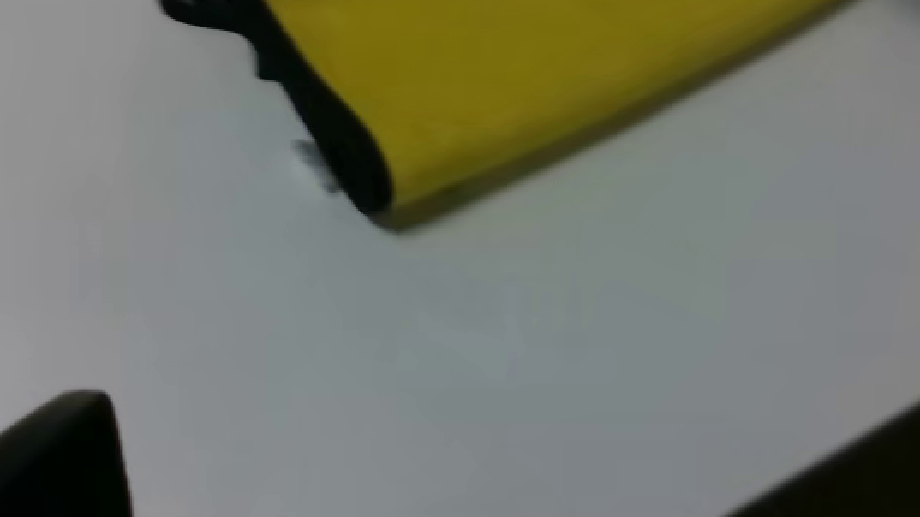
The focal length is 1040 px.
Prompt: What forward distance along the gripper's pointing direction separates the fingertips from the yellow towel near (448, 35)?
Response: 28.0 centimetres along the approach axis.

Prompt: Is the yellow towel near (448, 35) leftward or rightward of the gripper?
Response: Going by the photo, left.

